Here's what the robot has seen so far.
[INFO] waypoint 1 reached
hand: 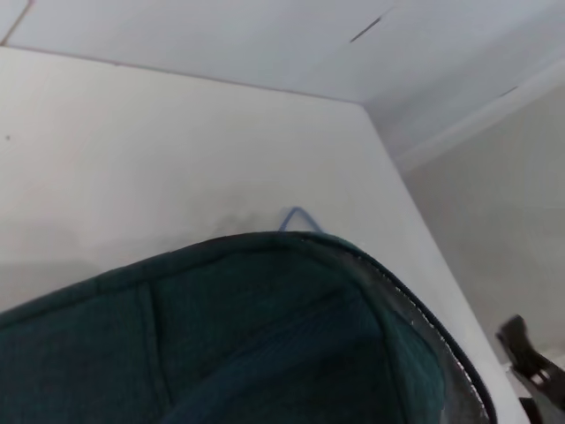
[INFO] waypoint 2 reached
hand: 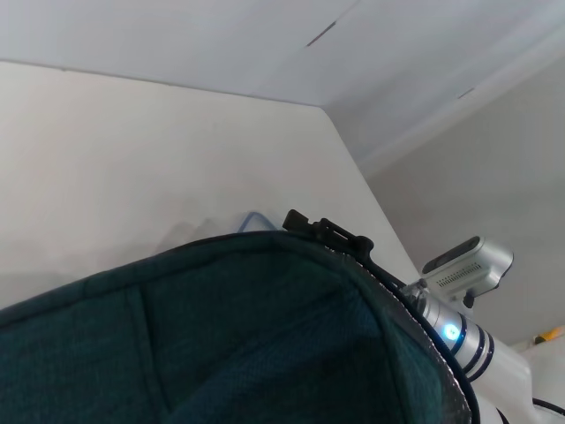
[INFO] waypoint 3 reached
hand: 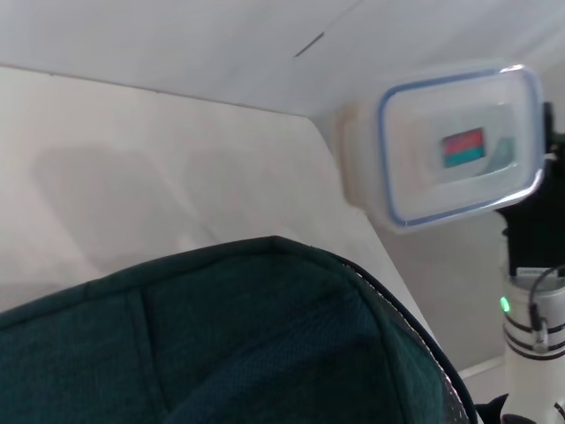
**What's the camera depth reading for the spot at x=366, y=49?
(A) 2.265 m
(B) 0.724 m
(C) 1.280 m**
B

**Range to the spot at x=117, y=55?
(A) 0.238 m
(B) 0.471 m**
B

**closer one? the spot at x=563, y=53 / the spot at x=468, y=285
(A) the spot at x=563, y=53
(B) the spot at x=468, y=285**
A

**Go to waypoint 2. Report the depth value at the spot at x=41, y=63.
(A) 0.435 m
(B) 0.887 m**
A

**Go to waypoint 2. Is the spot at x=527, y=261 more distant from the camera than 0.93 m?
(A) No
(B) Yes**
B

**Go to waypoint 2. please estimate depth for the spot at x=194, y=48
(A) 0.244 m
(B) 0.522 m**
B

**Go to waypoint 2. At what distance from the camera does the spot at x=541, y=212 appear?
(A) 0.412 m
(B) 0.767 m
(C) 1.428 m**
C

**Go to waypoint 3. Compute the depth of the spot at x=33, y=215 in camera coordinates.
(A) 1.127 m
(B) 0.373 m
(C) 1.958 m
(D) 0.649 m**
B

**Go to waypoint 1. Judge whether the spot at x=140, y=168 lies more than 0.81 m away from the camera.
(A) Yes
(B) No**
B

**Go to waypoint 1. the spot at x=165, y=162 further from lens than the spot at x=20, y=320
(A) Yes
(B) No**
A

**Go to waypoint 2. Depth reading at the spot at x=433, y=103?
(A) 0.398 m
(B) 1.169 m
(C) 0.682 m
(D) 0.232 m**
B

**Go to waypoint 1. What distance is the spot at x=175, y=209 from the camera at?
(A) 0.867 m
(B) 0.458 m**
B

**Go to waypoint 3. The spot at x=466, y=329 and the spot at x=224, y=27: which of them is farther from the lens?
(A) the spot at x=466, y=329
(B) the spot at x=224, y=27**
A

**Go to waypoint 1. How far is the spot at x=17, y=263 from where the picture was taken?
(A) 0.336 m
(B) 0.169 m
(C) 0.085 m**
A

